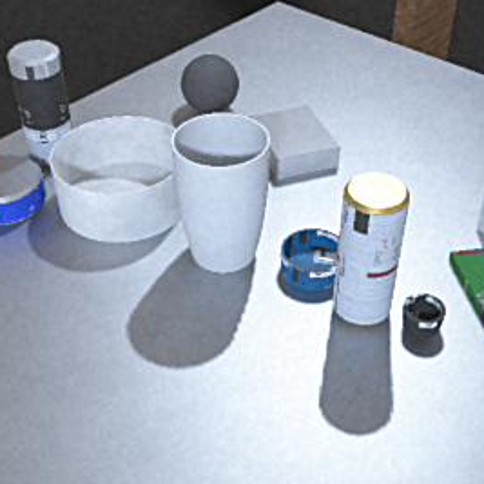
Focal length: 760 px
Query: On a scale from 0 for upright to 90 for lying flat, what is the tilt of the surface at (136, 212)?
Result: 1°
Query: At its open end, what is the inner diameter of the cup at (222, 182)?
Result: 8.3 centimeters
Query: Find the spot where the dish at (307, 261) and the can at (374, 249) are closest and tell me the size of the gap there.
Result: 0.7 centimeters
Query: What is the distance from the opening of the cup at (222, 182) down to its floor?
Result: 12.6 centimeters
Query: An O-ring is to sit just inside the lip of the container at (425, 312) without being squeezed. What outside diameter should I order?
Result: 3.0 centimeters
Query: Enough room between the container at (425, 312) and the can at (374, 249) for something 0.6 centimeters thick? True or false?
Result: true
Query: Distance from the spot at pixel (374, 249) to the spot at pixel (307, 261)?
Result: 13.0 centimeters
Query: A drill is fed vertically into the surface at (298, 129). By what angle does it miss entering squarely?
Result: 0°
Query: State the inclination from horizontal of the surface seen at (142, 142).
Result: 89°
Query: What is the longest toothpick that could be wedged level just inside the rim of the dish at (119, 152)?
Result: 13.7 centimeters
